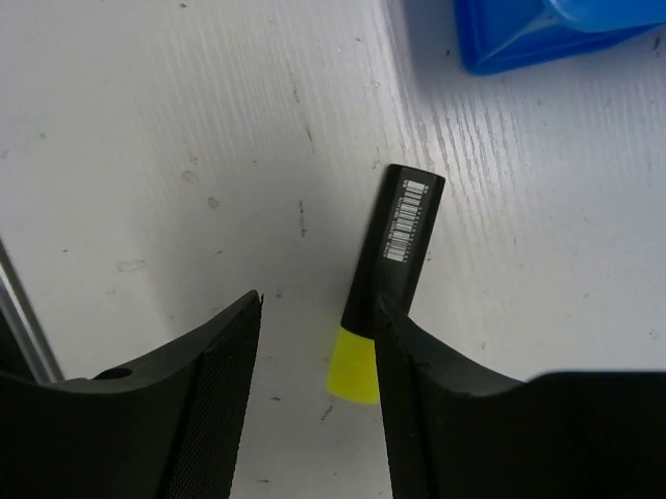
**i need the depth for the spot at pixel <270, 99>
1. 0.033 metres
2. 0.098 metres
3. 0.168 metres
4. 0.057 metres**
3

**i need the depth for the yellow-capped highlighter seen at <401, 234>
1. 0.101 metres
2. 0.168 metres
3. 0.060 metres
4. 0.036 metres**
2

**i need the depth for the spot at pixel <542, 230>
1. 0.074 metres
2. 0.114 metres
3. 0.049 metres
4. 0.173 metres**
4

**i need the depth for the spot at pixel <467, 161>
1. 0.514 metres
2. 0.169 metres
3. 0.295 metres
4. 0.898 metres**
2

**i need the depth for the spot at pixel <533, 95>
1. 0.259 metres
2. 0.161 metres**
2

